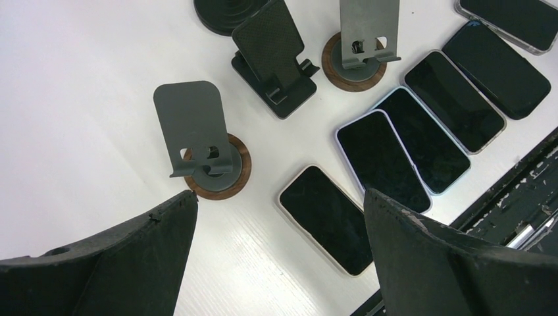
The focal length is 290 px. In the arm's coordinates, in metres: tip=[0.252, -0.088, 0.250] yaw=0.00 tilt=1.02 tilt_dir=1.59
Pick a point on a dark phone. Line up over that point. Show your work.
Dark phone: at (512, 83)
Going straight down, the gripper lands at: (286, 197)
Gap right in the picture ≈ 0.323 m
Gap up in the picture ≈ 0.159 m
Picture right, in the arm's axes = (cos(yaw), sin(yaw)) = (cos(0.00), sin(0.00)) = (1.000, 0.000)
Picture up, in the arm's axes = (-sin(yaw), cos(yaw)) = (0.000, 1.000)
Move = gap right * picture right + gap up * picture up = 0.323 * (1.000, 0.000) + 0.159 * (0.000, 1.000) = (0.323, 0.159) m
Goal = tip + move = (0.252, -0.088) + (0.323, 0.159) = (0.575, 0.071) m
Length of the move = sqrt(0.323^2 + 0.159^2) = 0.360 m
Already lined up (within 0.02 m)? 0.360 >= 0.02, so no
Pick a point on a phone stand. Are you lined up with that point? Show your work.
Phone stand: at (266, 36)
Going straight down, the gripper lands at: (286, 197)
Gap right in the picture ≈ -0.019 m
Gap up in the picture ≈ 0.170 m
Picture right, in the arm's axes = (cos(yaw), sin(yaw)) = (cos(0.00), sin(0.00)) = (1.000, 0.000)
Picture up, in the arm's axes = (-sin(yaw), cos(yaw)) = (0.000, 1.000)
Move = gap right * picture right + gap up * picture up = -0.019 * (1.000, 0.000) + 0.170 * (0.000, 1.000) = (-0.019, 0.170) m
Goal = tip + move = (0.252, -0.088) + (-0.019, 0.170) = (0.233, 0.082) m
Length of the move = sqrt((-0.019)^2 + 0.170^2) = 0.171 m
Lined up (within 0.02 m)? 0.171 >= 0.02, so no
